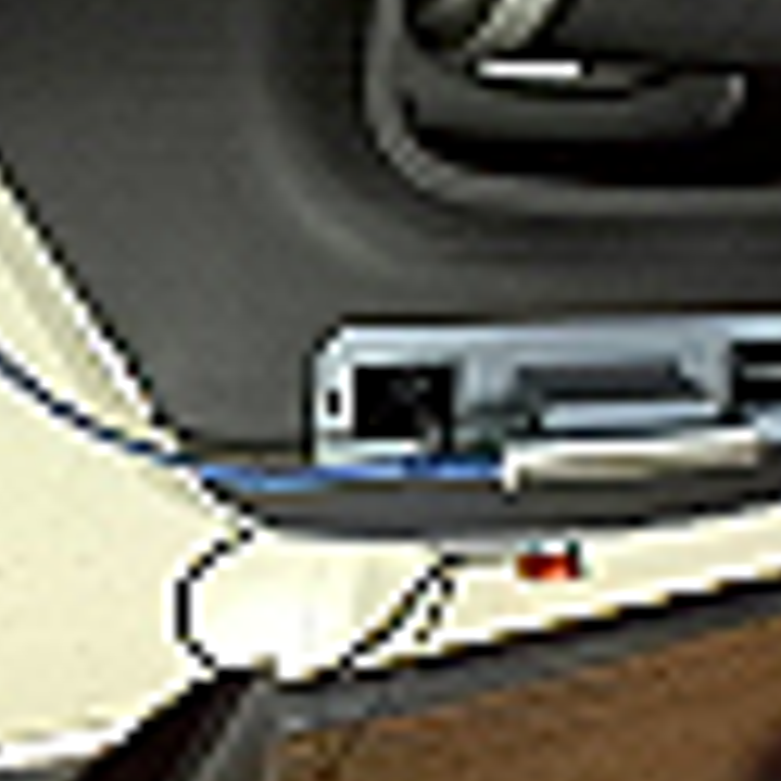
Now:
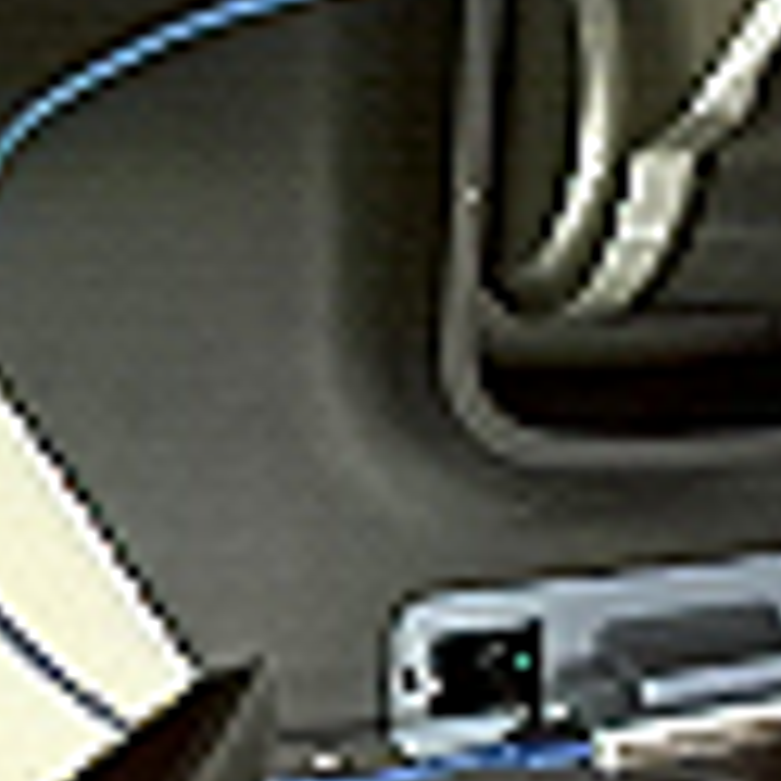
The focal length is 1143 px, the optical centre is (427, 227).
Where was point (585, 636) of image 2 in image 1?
[498, 378]
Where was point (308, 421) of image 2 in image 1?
[243, 149]
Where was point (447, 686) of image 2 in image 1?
[370, 415]
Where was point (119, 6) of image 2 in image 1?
out of view
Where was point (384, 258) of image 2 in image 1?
out of view
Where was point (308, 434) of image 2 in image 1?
[243, 161]
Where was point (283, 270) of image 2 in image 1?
[222, 3]
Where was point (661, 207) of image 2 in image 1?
out of view
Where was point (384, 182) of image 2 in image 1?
out of view
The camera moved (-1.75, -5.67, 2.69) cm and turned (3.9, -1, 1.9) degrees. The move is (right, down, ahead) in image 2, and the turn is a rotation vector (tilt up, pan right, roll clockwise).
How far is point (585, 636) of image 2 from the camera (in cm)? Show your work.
In image 1: (498, 378)
Lens distortion: small
With the camera's turn undone = (498, 378) rotated by (-3.9, 1, -1.9) degrees = (525, 455)
Shift in y = 455 - 636 = -181 px
Pixels from centre = 455 - 227 = 228 px
Depth = (focal length × move down - pixels from centre × move ahead) / shift = (1143 × (-5.67) - 228 × 2.69) / (-181) = (-6480.81 - 613.32) / (-181) = -7094.13 / (-181) = 39.2 cm
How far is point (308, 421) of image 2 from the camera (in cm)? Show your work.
In image 1: (243, 149)
Lens distortion: small
With the camera's turn undone = (243, 149) rotated by (-3.9, 1, -1.9) degrees = (263, 233)
Shift in y = 233 - 421 = -188 px
Pixels from centre = 233 - 227 = 6 px
Depth = (focal length × move down - pixels from centre × move ahead) / shift = (1143 × (-5.67) - 6 × 2.69) / (-188) = (-6480.81 - 16.14) / (-188) = -6496.95 / (-188) = 34.6 cm
